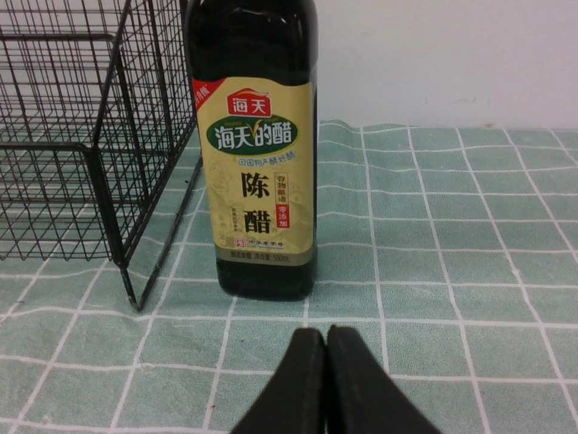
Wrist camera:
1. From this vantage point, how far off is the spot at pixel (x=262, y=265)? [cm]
34.8 centimetres.
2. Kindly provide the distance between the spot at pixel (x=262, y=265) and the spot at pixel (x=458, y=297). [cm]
13.3 centimetres.
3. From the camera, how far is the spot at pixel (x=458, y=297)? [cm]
36.2 centimetres.
